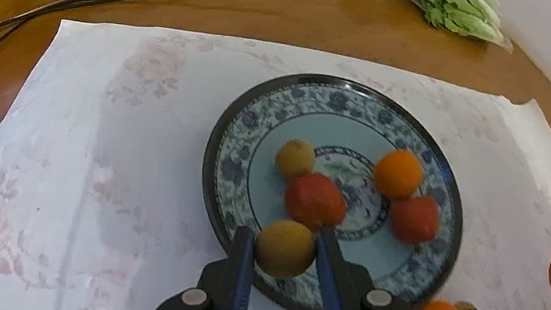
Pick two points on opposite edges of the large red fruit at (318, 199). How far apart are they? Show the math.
True span ≈ 3.1 cm
Opposite edges: (286, 208), (341, 194)
Span in pixels = √((341 - 286)² + (208 - 194)²) = 57 px
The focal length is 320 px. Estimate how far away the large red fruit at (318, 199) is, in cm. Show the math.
Distance = focal length × true span / span in pixels = 320 × 3.1 / 57 = 17.4 cm
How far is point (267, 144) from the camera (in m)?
0.204
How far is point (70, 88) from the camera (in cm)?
20.1
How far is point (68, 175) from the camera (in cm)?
16.4
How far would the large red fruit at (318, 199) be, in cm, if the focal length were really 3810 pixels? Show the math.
Distance = focal length × true span / span in pixels = 3810 × 3.1 / 57 = 207.2 cm
